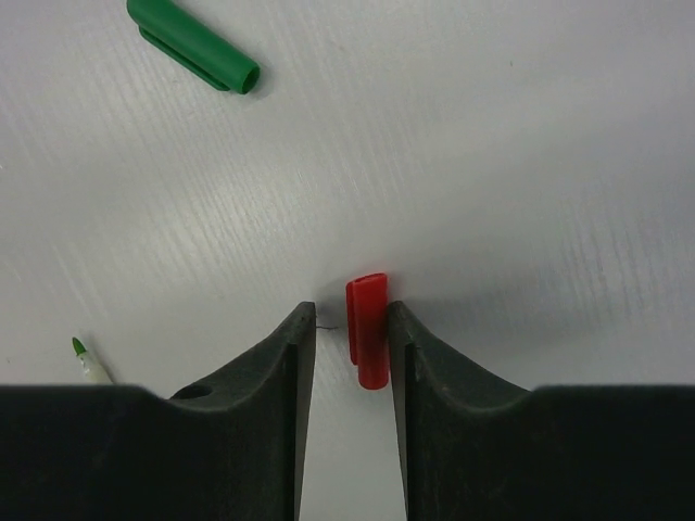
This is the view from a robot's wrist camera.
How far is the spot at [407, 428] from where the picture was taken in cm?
around 8.7 cm
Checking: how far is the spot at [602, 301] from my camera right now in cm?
around 13.9 cm
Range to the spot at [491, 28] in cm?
around 12.2 cm
